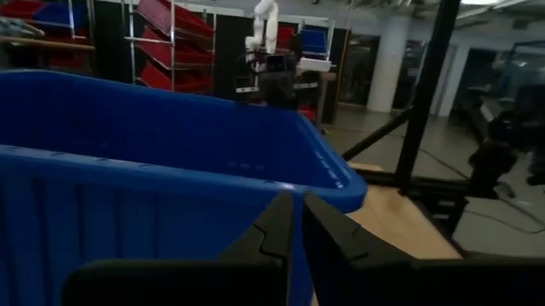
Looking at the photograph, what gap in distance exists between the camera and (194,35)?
382.5 centimetres

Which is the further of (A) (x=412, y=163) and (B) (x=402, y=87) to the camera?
(B) (x=402, y=87)

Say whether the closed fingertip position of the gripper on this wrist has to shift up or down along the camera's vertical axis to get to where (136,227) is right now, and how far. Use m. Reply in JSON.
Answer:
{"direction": "down", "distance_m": 0.042}

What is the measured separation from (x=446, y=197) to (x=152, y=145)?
2.517 feet

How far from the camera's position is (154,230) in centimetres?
23.4

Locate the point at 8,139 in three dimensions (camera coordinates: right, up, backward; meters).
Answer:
(-0.495, 0.030, -0.508)

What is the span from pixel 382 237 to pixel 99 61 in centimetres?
527.3

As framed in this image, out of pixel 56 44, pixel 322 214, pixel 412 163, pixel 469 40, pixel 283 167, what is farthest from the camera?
pixel 469 40

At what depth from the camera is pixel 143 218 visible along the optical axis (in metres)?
0.23

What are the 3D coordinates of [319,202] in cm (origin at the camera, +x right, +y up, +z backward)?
(1.5, -1.6, -9.4)

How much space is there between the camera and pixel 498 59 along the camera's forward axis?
16.288 feet

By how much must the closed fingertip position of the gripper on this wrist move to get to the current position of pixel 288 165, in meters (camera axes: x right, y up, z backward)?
(0.014, 0.002, -0.373)

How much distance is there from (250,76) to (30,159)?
45.4cm

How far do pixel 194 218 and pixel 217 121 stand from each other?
370mm

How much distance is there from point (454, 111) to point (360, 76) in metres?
1.98

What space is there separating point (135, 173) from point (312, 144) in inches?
9.17

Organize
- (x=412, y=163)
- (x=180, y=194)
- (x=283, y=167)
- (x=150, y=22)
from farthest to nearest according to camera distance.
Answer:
(x=150, y=22), (x=412, y=163), (x=283, y=167), (x=180, y=194)

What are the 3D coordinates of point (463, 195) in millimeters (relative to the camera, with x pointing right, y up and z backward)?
(519, -111, -750)

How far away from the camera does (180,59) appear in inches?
142.84

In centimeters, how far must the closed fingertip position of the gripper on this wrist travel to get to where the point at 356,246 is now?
4.7

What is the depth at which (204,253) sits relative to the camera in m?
0.24

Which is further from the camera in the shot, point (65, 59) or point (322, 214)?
point (65, 59)

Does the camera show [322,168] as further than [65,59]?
No

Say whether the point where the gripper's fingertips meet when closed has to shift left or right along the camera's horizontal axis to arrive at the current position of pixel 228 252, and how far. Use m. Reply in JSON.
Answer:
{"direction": "left", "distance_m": 0.020}

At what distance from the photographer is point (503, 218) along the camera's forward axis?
2187 mm

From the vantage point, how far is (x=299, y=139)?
44.8 centimetres

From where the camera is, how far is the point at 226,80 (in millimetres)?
4981
